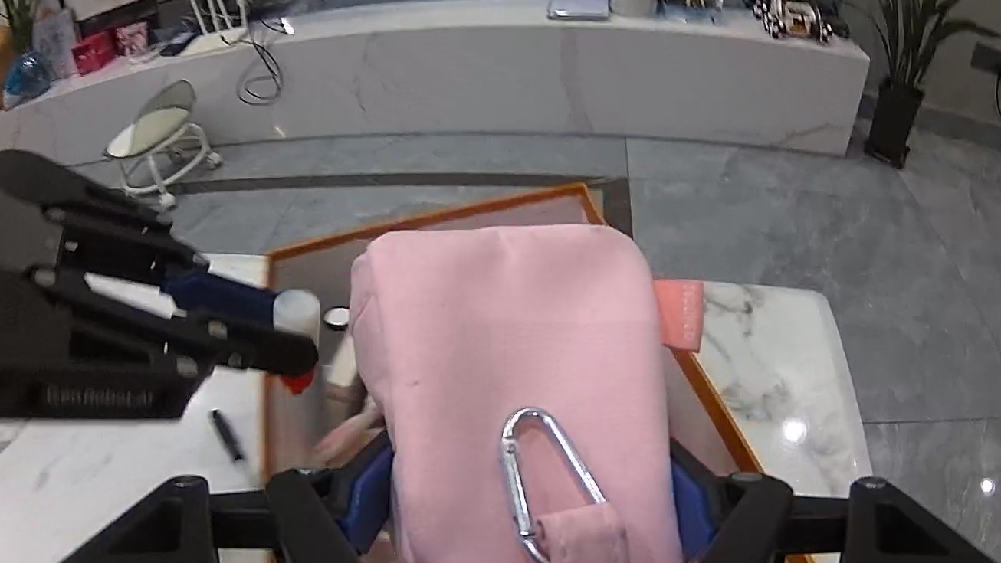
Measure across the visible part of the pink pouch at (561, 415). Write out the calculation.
Physical size ≈ 6.1 cm
Endpoints: (388, 431), (665, 407)
Apparent size = √((665 − 388)² + (431 − 407)²) = 278 px
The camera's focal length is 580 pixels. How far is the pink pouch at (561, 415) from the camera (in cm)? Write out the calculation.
Depth = focal length × physical size ÷ apparent size = 580 × 6.1 ÷ 278 = 12.7 cm
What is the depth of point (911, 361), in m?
0.883
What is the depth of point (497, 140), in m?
1.423
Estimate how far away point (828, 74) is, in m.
1.204
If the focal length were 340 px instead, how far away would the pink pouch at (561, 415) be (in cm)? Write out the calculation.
Depth = focal length × physical size ÷ apparent size = 340 × 6.1 ÷ 278 = 7.5 cm
